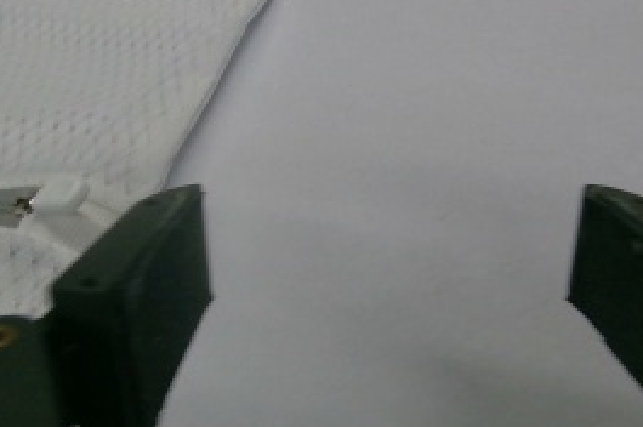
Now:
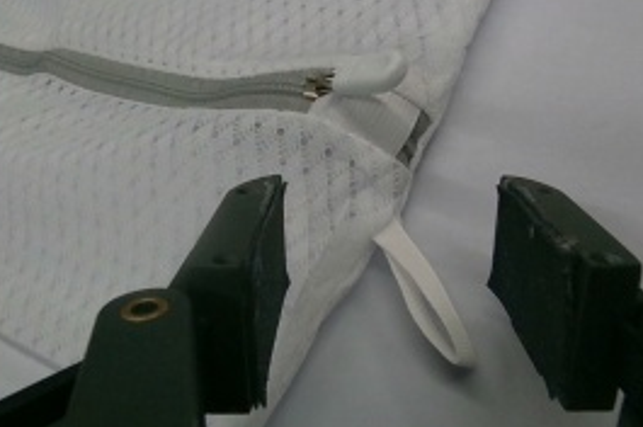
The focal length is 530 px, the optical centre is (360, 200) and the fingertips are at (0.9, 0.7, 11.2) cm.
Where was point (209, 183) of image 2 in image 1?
out of view
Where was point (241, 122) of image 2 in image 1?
out of view
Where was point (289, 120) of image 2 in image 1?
[0, 235]
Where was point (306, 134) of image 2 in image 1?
[15, 247]
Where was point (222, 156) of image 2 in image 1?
out of view
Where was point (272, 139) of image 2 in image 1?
out of view
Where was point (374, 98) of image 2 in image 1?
[76, 212]
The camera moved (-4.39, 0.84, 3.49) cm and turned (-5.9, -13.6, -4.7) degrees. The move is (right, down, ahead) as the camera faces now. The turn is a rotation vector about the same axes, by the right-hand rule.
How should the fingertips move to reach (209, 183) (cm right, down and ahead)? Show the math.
Same point in image 1: out of view, so can't triangulate
Depth by eye ~ 15.1 cm
Right of the camera = (x - centre x) * depth / focal length = (209 - 360) * 15.1 / 530 = -4.3 cm
Down from the camera = (y - centre y) * depth / focal length = (183 - 200) * 15.1 / 530 = -0.5 cm
Offset = (right, down, depth) - fingertips = (-4.3, -0.5, 15.1) - (0.9, 0.7, 11.2) = (-5.2, -1.2, 3.9) cm
Between the fingers? no
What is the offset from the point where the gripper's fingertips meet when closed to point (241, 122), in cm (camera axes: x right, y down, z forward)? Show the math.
Same point in image 1: out of view, so can't triangulate
Depth by eye ~ 15.8 cm
Right of the camera = (x - centre x) * depth / focal length = (241 - 360) * 15.8 / 530 = -3.5 cm
Down from the camera = (y - centre y) * depth / focal length = (122 - 200) * 15.8 / 530 = -2.3 cm
Offset = (right, down, depth) - fingertips = (-3.5, -2.3, 15.8) - (0.9, 0.7, 11.2) = (-4.4, -3.0, 4.6) cm
Between the fingers? no
